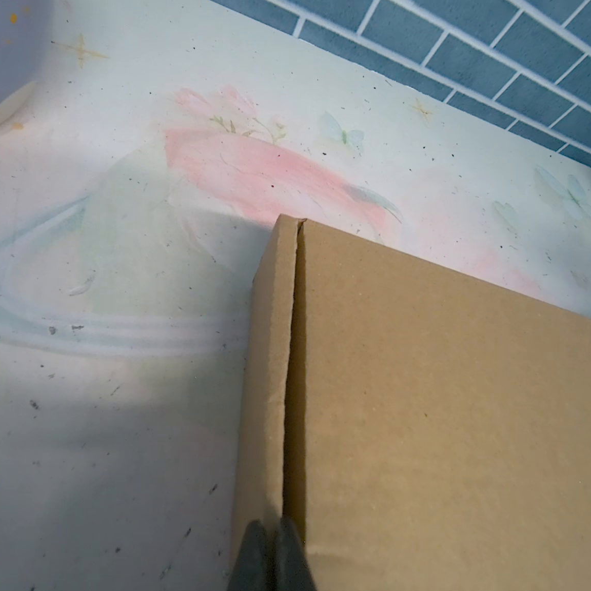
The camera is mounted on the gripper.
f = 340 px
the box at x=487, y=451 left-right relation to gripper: right
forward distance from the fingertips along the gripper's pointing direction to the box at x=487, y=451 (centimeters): 2.8
